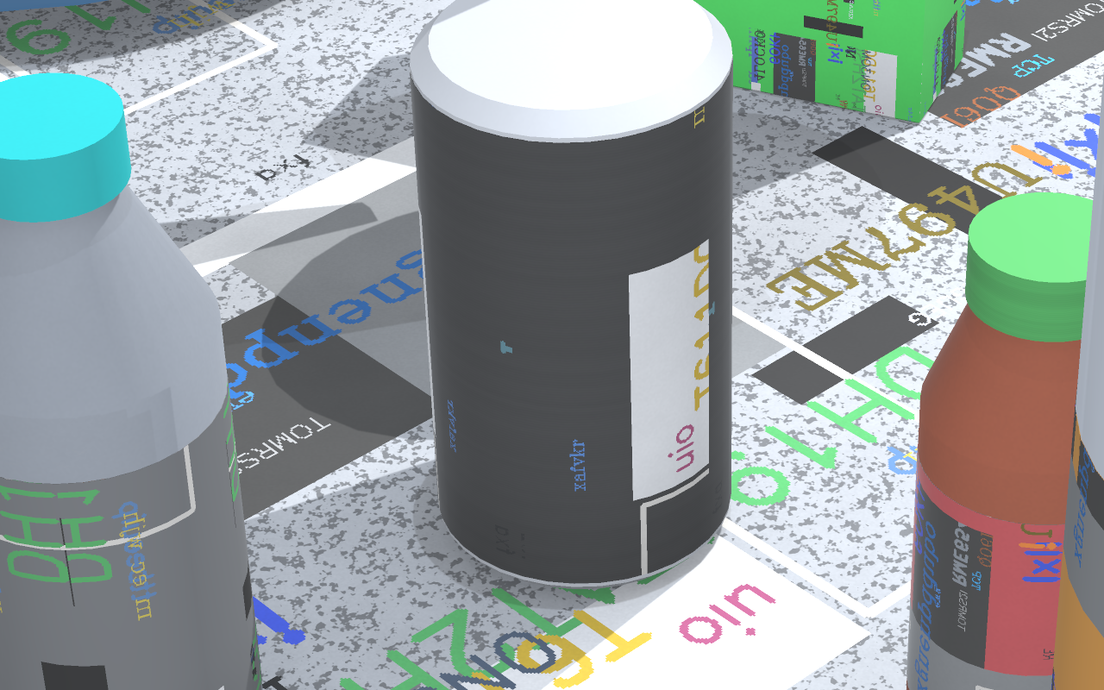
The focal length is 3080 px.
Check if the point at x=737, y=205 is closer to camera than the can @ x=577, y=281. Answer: no
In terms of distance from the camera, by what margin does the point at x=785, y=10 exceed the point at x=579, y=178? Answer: Along the depth axis, the point at x=785, y=10 lies beyond the point at x=579, y=178 by 218 mm.
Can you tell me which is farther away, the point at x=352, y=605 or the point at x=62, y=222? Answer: Of the point at x=352, y=605 and the point at x=62, y=222, the one with the larger depth is the point at x=352, y=605.
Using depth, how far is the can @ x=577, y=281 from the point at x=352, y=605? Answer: Going straight from the can @ x=577, y=281 to the point at x=352, y=605 covers 99 mm.
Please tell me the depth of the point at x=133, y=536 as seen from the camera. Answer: The point at x=133, y=536 is at a depth of 572 mm.
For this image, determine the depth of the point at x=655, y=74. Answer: Relative to the camera, the point at x=655, y=74 sits at a depth of 613 mm.
